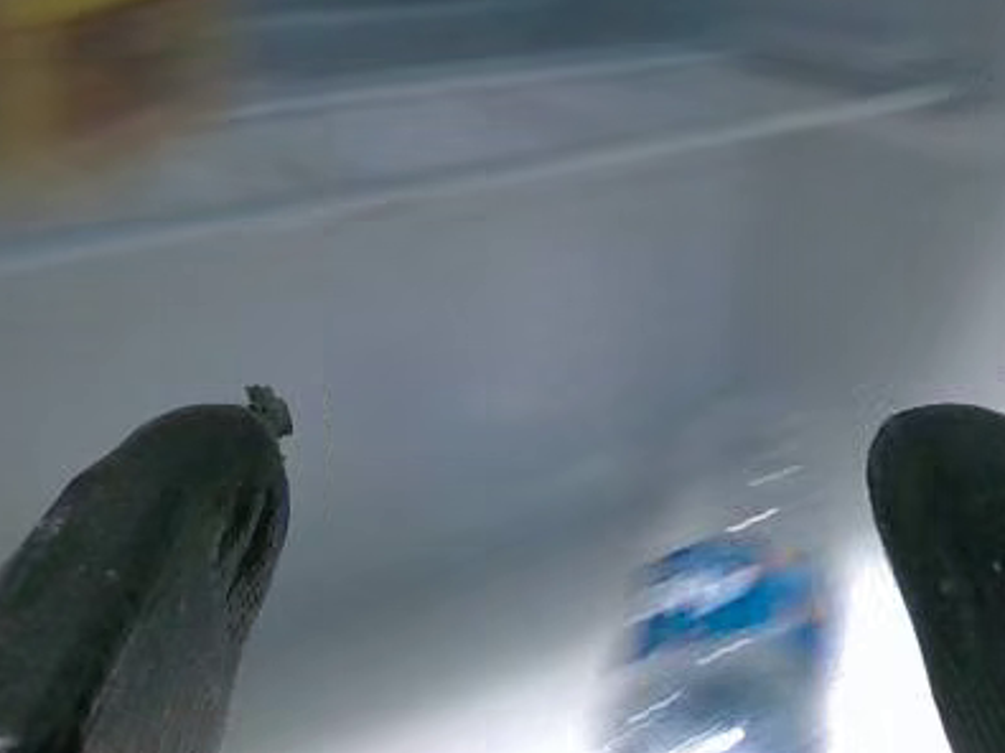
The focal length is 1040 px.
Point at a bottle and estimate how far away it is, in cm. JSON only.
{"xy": [713, 739], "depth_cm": 28.7}
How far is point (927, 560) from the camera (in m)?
0.088
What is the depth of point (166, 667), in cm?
6.9
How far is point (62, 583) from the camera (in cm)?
6.6
